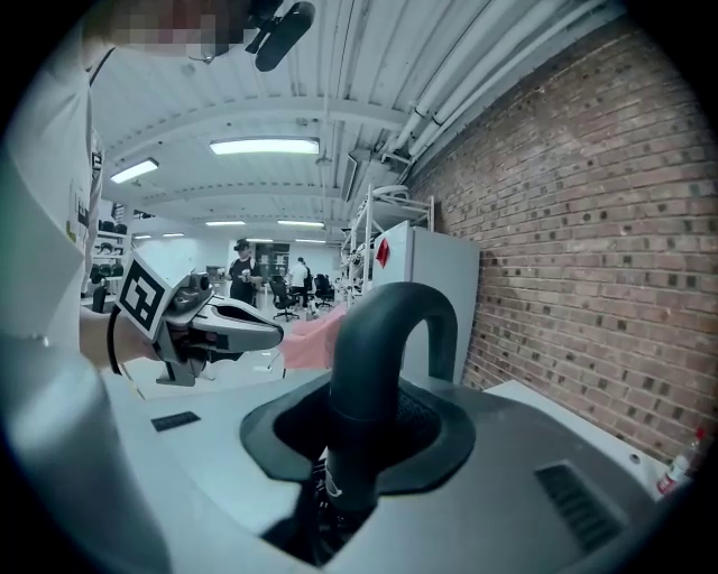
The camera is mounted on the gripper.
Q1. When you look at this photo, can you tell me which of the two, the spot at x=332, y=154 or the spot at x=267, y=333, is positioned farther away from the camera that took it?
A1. the spot at x=332, y=154

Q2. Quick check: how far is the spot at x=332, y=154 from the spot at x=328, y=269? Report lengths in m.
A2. around 3.14 meters

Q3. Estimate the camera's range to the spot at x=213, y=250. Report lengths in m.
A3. around 4.06 meters

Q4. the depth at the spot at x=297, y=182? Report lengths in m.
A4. around 2.89 meters

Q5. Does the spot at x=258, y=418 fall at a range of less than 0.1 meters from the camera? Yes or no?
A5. yes

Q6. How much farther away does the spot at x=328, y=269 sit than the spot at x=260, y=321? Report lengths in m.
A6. around 4.61 meters

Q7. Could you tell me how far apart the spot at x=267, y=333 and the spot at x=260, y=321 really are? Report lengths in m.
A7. around 0.03 meters

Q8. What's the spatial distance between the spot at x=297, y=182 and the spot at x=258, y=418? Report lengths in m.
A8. around 3.70 meters

